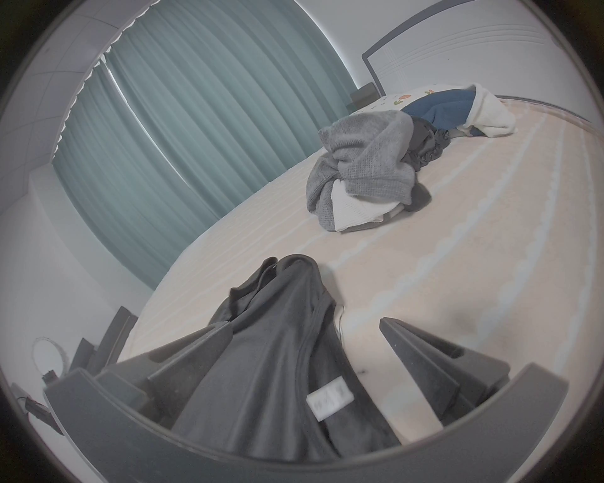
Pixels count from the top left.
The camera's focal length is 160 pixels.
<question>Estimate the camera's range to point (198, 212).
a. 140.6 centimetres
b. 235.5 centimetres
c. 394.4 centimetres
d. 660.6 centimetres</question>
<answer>a</answer>
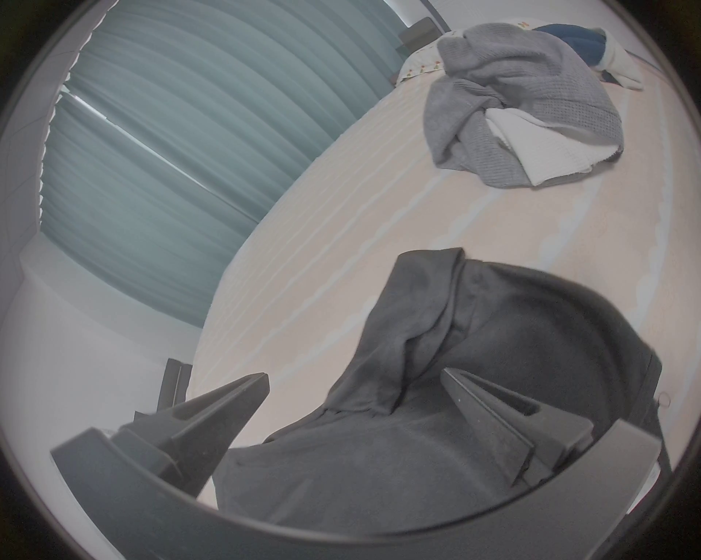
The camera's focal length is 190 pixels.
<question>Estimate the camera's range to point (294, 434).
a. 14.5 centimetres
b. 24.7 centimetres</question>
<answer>a</answer>
